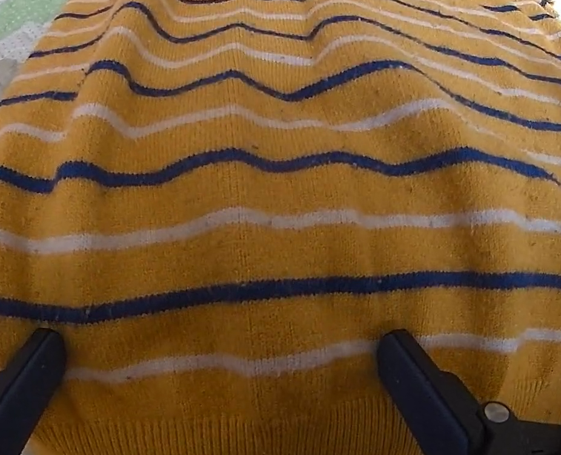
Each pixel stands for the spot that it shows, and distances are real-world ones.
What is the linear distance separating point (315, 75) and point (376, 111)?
0.031 m

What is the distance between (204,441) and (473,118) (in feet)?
0.473

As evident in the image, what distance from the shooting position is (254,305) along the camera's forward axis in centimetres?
9.6

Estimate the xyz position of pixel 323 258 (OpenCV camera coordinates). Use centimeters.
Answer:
(1.2, 0.9, 10.3)

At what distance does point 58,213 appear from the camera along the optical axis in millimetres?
94

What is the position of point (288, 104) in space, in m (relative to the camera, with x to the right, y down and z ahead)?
(0.004, -0.044, 0.130)

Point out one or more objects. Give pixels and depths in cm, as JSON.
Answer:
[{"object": "sweater", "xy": [287, 158], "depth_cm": 11.5}]

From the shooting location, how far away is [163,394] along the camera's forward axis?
0.089 meters

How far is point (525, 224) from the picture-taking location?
105mm

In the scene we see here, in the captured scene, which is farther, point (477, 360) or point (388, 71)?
point (388, 71)

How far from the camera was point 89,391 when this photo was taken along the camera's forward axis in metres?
0.086

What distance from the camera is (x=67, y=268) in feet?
0.297

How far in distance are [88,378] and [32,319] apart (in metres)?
0.023

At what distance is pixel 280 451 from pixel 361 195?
0.078 metres

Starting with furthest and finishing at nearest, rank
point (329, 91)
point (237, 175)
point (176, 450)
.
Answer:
point (329, 91) → point (237, 175) → point (176, 450)

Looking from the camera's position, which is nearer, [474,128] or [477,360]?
[477,360]

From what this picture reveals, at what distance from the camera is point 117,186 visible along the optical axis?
10.2 centimetres

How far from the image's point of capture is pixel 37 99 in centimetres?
11.5
